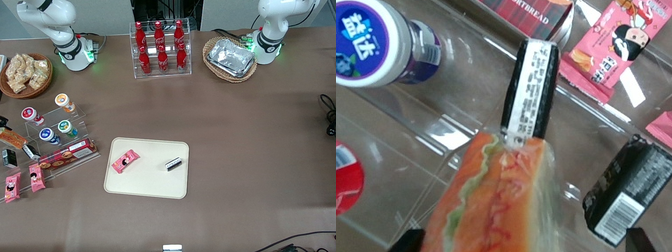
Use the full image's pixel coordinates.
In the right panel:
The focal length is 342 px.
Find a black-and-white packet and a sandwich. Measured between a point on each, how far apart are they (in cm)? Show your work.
Black-and-white packet: at (530, 86), depth ≈ 22.0 cm
Sandwich: at (489, 230), depth ≈ 13.8 cm
Offset across the image ≈ 6.6 cm
Depth offset = 22.0 - 13.8 = 8.2 cm
Straight-line distance = √(offset across the image² + depth offset²) = √(6.6² + 8.2²) = 10.5 cm
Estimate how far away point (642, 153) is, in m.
0.23
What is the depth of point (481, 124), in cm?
36.3
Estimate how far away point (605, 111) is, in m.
0.36
